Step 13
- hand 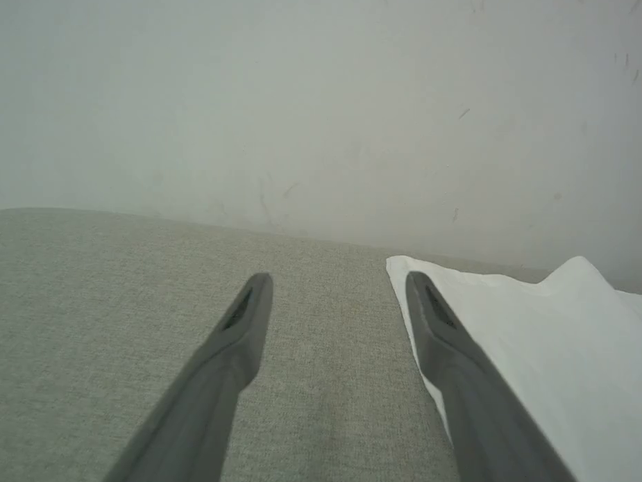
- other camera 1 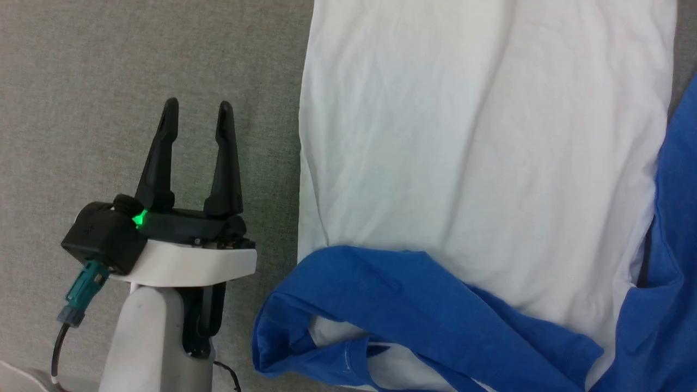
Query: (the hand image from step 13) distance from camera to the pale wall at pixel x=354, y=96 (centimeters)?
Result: 39.3 centimetres
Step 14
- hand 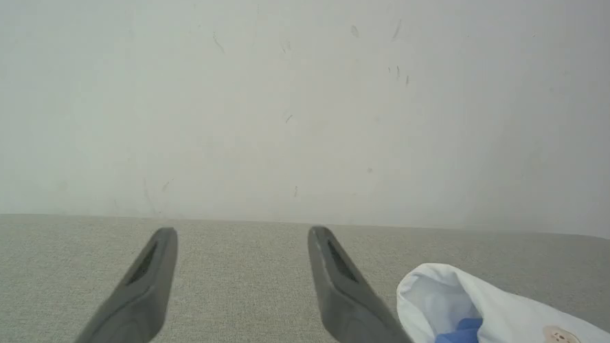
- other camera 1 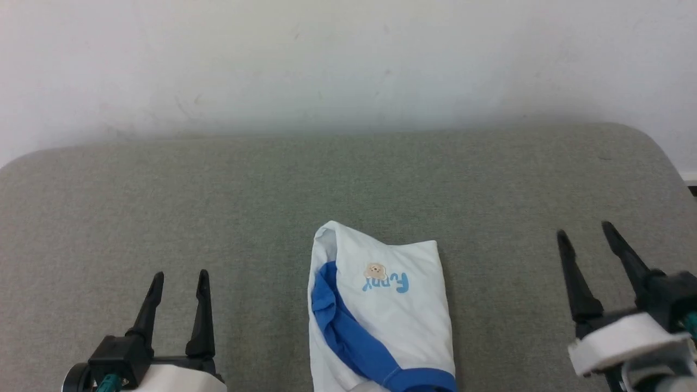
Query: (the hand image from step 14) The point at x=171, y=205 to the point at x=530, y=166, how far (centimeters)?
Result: 66.4 centimetres
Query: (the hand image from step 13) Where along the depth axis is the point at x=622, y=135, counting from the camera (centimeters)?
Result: 37.2 centimetres
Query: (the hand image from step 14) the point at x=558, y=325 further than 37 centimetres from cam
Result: No
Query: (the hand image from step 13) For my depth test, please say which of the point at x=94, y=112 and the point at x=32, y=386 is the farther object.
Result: The point at x=94, y=112
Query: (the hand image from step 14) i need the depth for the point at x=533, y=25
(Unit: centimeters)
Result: 57.4 centimetres
